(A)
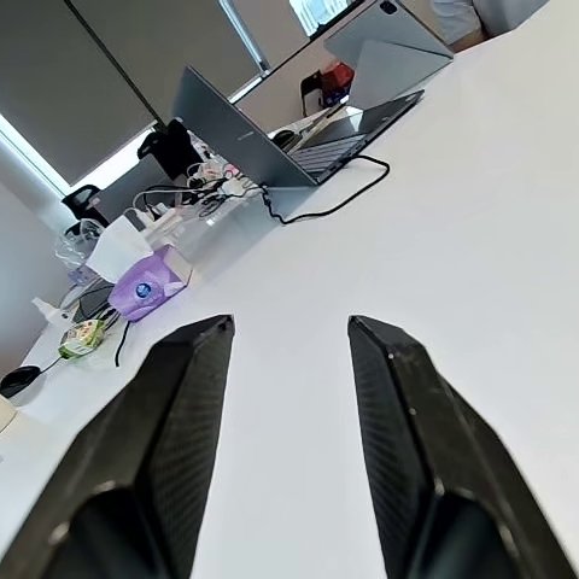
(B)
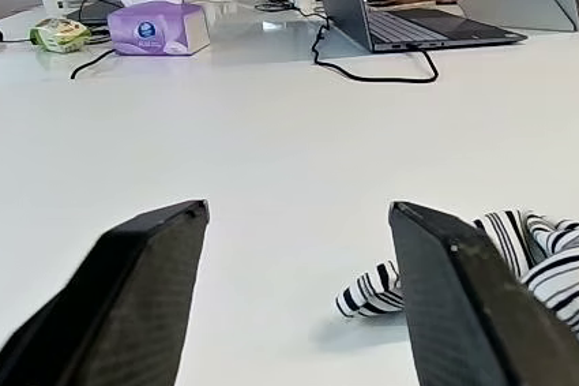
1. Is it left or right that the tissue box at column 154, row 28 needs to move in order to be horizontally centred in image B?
Right
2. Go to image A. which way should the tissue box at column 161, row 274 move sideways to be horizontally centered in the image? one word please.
Right
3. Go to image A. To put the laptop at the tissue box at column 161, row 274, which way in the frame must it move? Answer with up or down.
Down
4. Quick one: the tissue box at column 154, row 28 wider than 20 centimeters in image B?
No
